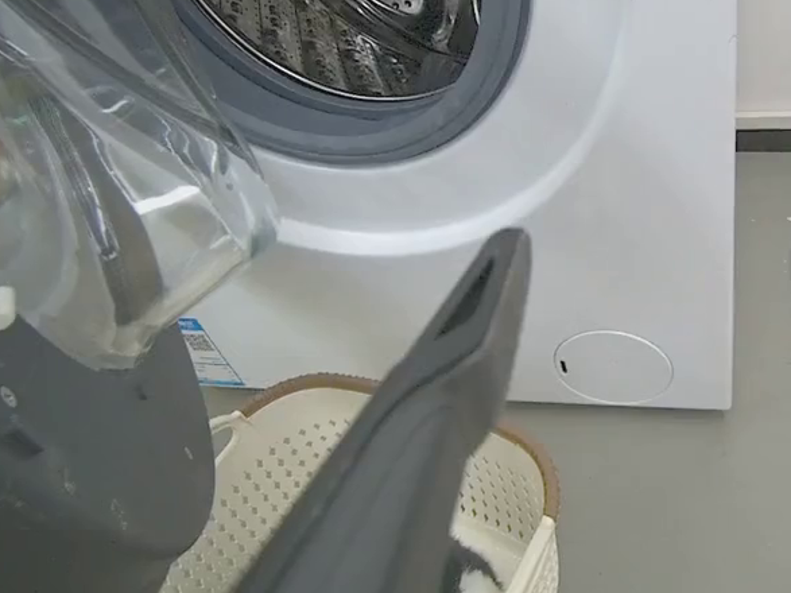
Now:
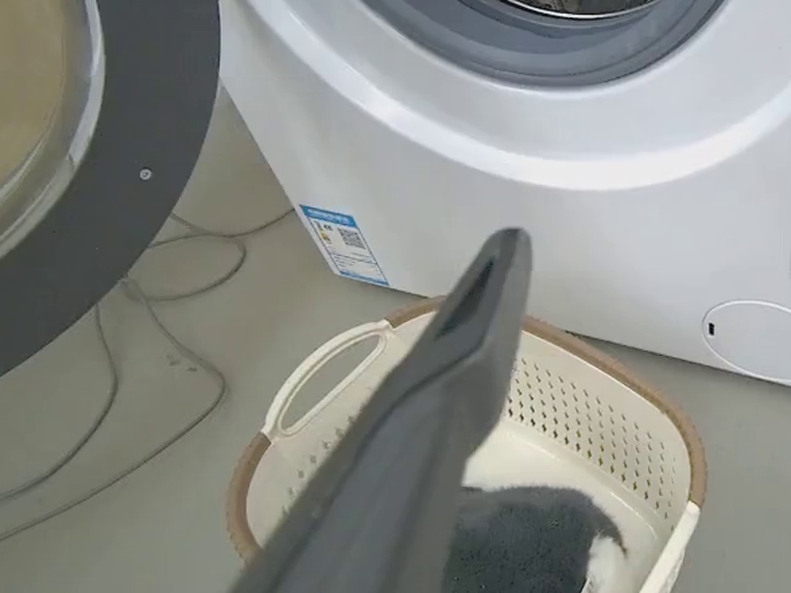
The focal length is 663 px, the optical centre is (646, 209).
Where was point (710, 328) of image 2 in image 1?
[562, 365]
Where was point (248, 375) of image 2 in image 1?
hidden
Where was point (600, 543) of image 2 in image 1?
[469, 578]
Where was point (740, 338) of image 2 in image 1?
[590, 369]
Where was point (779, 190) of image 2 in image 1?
[591, 226]
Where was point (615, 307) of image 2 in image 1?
hidden
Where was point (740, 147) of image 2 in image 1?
[550, 193]
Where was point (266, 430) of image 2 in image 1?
hidden
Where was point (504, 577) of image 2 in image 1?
out of view
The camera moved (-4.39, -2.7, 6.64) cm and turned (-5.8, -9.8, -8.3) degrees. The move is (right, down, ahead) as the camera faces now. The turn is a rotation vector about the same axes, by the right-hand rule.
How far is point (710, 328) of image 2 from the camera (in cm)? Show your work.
Match in image 1: (562, 365)
Lens distortion: small
With the camera's turn undone = (562, 365) rotated by (5.8, 9.8, 8.3) degrees = (660, 289)
Shift in x = 660 − 710 = -50 px
Pixels from centre = 660 − 646 = 14 px
Depth = (focal length × move right − pixels from centre × move ahead) / shift = (663 × (-4.39) − 14 × 6.64) / (-50) = (-2910.57 − 92.96) / (-50) = -3003.53 / (-50) = 60.1 cm
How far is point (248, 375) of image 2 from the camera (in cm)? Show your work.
Match in image 1: hidden, so can't triangulate
Depth by eye ≈ 70.9 cm
